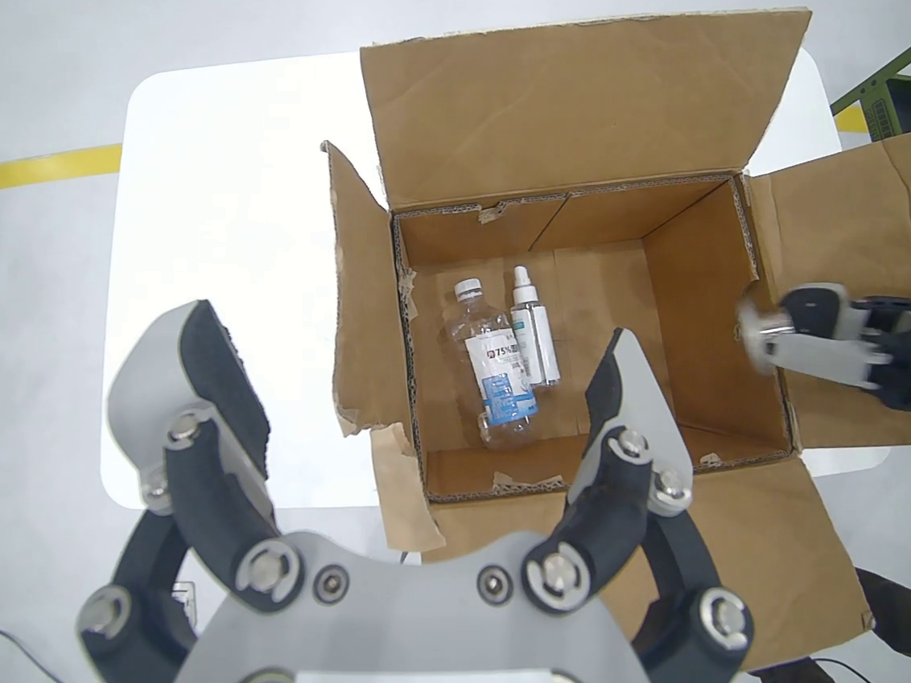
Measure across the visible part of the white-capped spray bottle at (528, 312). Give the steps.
Real span ≈ 13.6 cm
Edge pixels: (518, 266), (544, 384)
Apparent span = √((544 - 518)² + (384 - 266)²) = 121 px
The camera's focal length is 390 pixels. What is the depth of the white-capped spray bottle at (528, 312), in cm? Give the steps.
Depth = focal length · real span / apparent span = 390 · 13.6 / 121 = 43.8 cm
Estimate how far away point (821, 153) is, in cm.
47.3
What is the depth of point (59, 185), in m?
1.165
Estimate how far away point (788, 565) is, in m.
0.235
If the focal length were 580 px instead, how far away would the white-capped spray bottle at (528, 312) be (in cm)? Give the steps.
Depth = focal length · real span / apparent span = 580 · 13.6 / 121 = 65.2 cm
